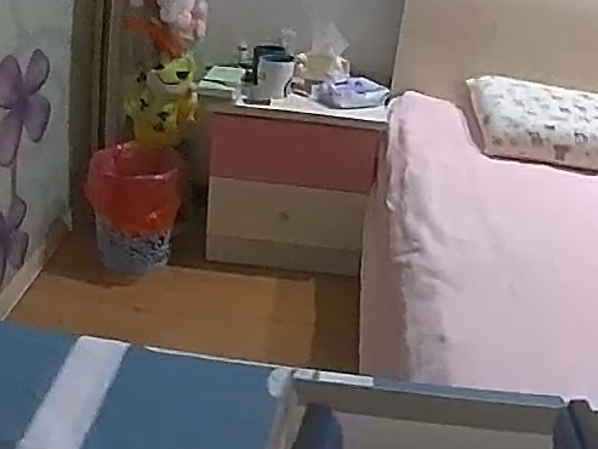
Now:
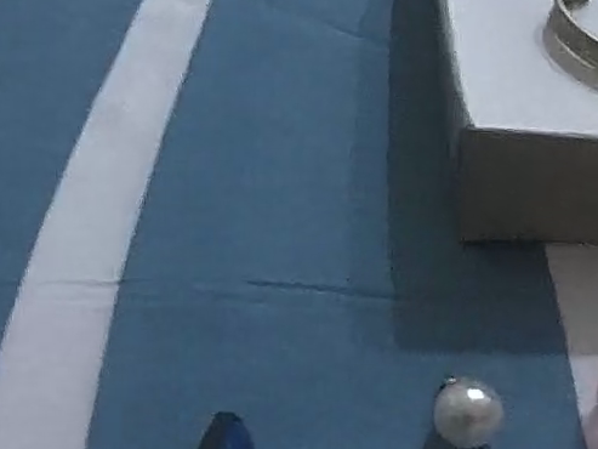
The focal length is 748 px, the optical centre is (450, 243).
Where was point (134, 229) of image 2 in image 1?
out of view
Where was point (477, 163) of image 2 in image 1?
out of view
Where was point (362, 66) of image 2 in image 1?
out of view
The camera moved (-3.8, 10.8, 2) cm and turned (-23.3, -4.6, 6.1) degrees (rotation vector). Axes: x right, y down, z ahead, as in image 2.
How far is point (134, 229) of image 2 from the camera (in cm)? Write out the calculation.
Match in image 1: out of view, so can't triangulate
Depth by eye ~ 18.1 cm
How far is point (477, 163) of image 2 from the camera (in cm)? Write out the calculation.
Match in image 1: out of view, so can't triangulate
Depth by eye ~ 16.2 cm
